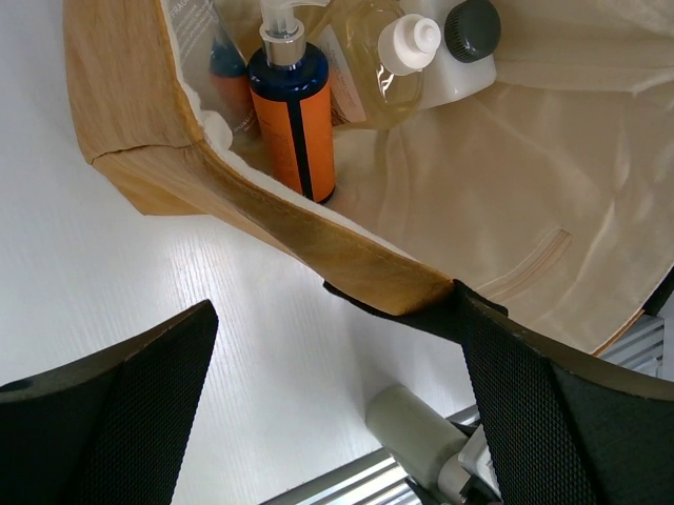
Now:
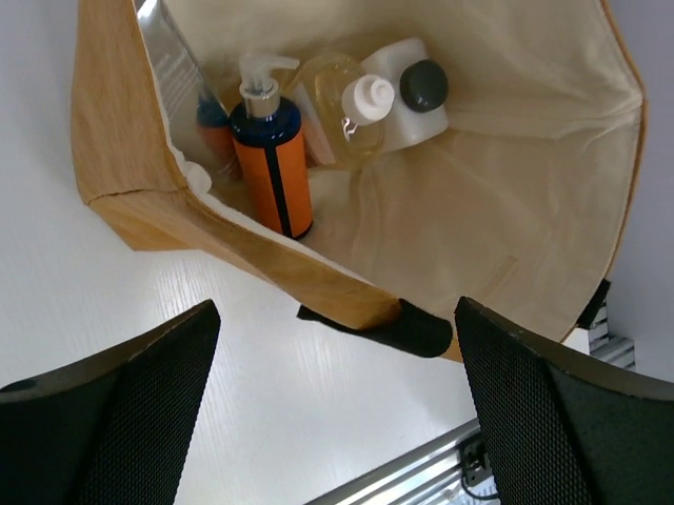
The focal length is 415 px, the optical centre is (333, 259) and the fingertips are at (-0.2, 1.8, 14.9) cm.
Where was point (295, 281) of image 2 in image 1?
[333, 262]
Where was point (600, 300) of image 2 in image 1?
[673, 284]
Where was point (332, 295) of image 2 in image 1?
[374, 277]
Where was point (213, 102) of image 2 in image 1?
[229, 48]
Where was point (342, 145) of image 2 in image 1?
[375, 100]
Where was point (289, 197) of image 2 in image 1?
[312, 158]
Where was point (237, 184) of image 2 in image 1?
[255, 144]
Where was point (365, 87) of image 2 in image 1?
[407, 29]
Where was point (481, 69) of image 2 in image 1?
[544, 8]
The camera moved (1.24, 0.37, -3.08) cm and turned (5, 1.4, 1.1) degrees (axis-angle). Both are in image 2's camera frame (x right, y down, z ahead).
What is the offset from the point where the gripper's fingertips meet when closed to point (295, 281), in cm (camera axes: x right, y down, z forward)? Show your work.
In image 1: (333, 262)
Lens distortion: small
Corrected for the turn = (333, 262) rotated by (-5, -1.4, -1.1) degrees = (323, 298)
Shift in x = 323 - 295 = 28 px
Pixels from centre = 323 - 333 = -10 px
Depth = (focal length · move right - pixels from centre · move ahead) / shift = (415 · 1.24 - (-10) · (-3.08)) / 28 = (514.6 - 30.8) / 28 = 483.8 / 28 = 17.3 cm
Right of the camera = (x - centre x) · depth / focal length = (295 - 333) · 17.3 / 415 = -1.6 cm
Down from the camera = (y - centre y) · depth / focal length = (281 - 259) · 17.3 / 415 = 0.9 cm
Offset = (right, down, depth) - fingertips = (-1.6, 0.9, 17.3) - (-0.2, 1.8, 14.9) = (-1.4, -0.9, 2.4) cm
Between the fingers? no
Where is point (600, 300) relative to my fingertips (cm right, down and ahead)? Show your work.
In image 1: (673, 284)
Lens distortion: small
Corrected for the turn = (673, 284) rotated by (-5, -1.4, -1.1) degrees = (660, 313)
Shift in x = 660 - 600 = 60 px
Pixels from centre = 660 - 333 = 327 px
Depth = (focal length · move right - pixels from centre · move ahead) / shift = (415 · 1.24 - 327 · (-3.08)) / 60 = (514.6 - (-1007.16)) / 60 = 1521.76 / 60 = 25.4 cm
Right of the camera ≈ 16.9 cm
Down from the camera ≈ 2.5 cm
Offset = (right, down, depth) - fingertips = (16.9, 2.5, 25.4) - (-0.2, 1.8, 14.9) = (17.1, 0.7, 10.5) cm
Between the fingers? no
